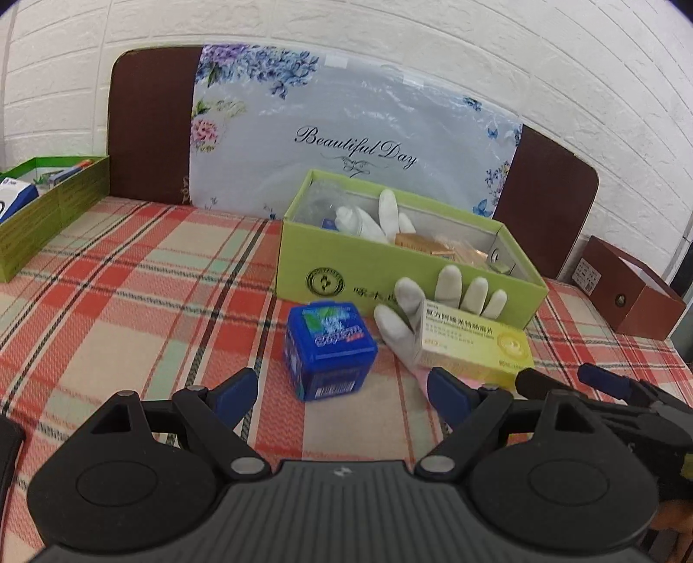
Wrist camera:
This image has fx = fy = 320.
From where the picture was taken, point 403,333 is about 29.0 centimeters away.
The 3D distance between point 543,163 and point 436,29 comes to 26.8 centimeters.
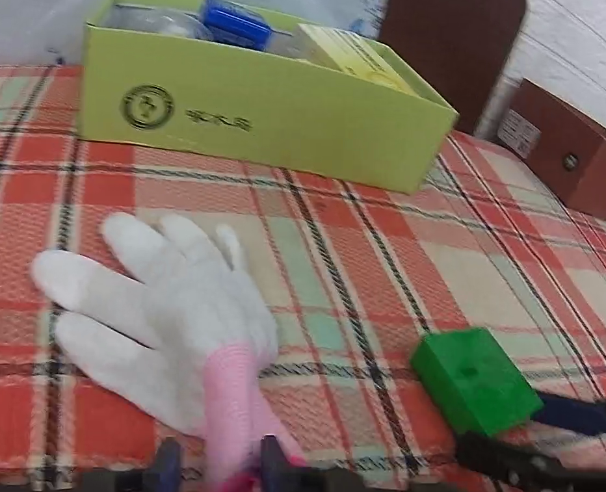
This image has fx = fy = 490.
From where the picture was taken, point 151,334 is about 18.7 centimeters away.
The 3D distance between point 193,436 and point 119,338 comes to 5.1 centimeters.
